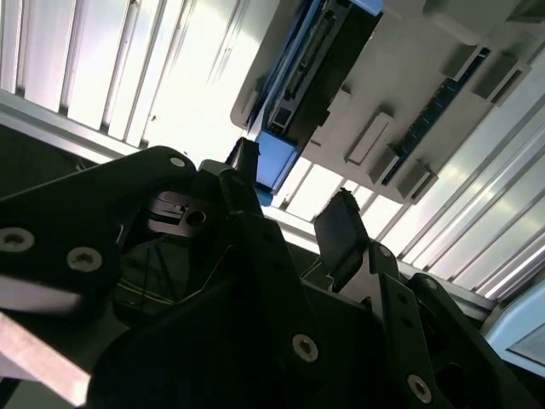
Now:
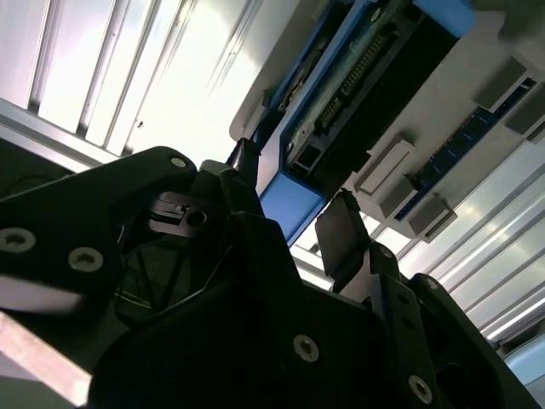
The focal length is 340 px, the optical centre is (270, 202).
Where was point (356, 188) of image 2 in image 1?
[345, 160]
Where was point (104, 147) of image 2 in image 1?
[124, 141]
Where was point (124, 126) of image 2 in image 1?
[140, 121]
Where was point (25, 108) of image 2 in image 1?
[56, 112]
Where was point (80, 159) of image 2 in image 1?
[103, 152]
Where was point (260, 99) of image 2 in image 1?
[253, 86]
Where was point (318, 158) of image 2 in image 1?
[289, 117]
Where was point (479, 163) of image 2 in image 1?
[455, 128]
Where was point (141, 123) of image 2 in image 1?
[154, 117]
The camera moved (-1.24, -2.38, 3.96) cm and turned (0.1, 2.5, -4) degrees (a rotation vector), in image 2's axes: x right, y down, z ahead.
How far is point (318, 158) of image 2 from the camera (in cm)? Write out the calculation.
Same point in image 1: (289, 117)
Lens distortion: small
Without the rotation = (289, 117) rotated by (-0.1, -2.5, 4) degrees = (280, 119)
Disparity in y = 119 - 158 = -39 px
Pixels from centre = 119 - 202 = -83 px
Depth = (focal length · move down - pixels from centre · move ahead) / disparity = (340 · (-2.38) - (-83) · 3.96) / (-39) = (-809.2 - (-328.68)) / (-39) = -480.52 / (-39) = 12.3 cm
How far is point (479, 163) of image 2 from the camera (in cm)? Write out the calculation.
Same point in image 1: (455, 128)
Lens distortion: small
Without the rotation = (455, 128) rotated by (-0.1, -2.5, 4) degrees = (441, 143)
Disparity in x = 441 - 479 = -38 px
Pixels from centre = 441 - 270 = 171 px
Depth = (focal length · move right - pixels from centre · move ahead) / disparity = (340 · (-1.24) - 171 · 3.96) / (-38) = (-421.6 - 677.16) / (-38) = -1098.76 / (-38) = 28.9 cm
